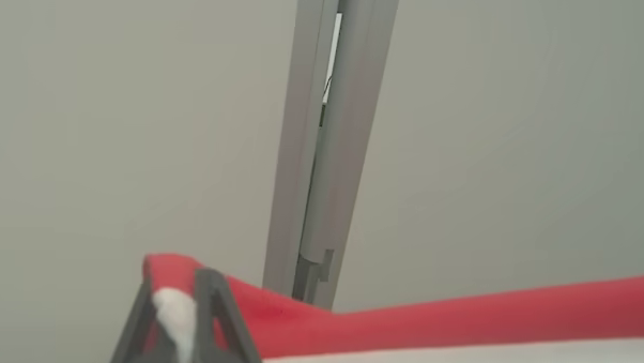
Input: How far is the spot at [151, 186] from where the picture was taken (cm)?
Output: The spot at [151, 186] sits about 41.0 centimeters away.
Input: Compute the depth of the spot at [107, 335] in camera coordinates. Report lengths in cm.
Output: Maybe 44.0 centimeters.
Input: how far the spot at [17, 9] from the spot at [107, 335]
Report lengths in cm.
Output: 28.1 centimeters
